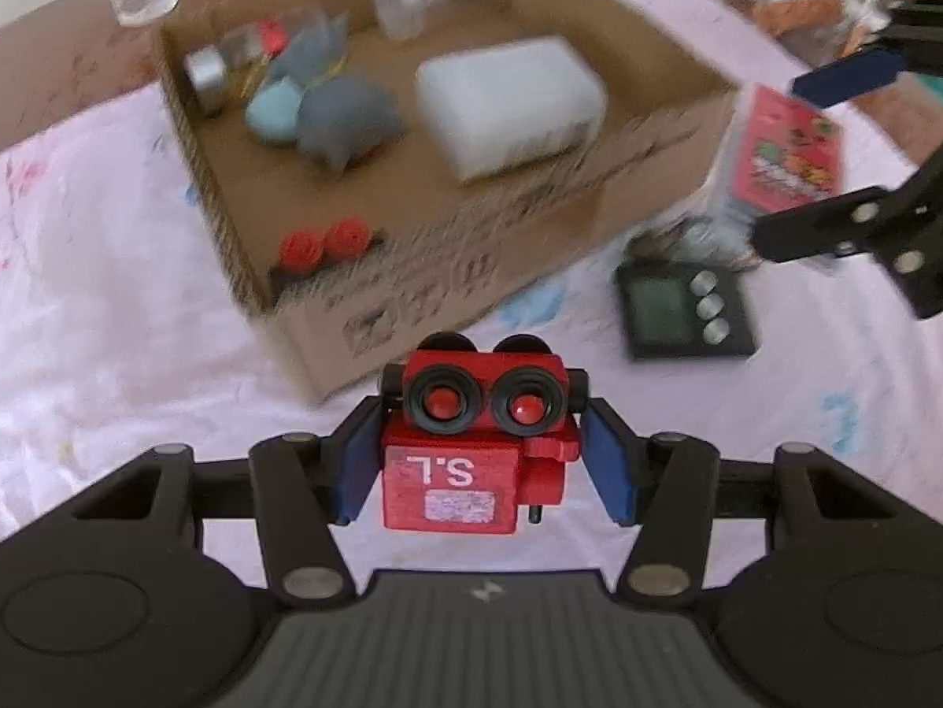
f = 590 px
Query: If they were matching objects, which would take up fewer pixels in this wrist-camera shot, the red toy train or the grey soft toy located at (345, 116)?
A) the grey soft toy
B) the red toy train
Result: A) the grey soft toy
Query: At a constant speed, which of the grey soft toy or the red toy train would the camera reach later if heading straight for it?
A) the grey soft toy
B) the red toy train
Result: A) the grey soft toy
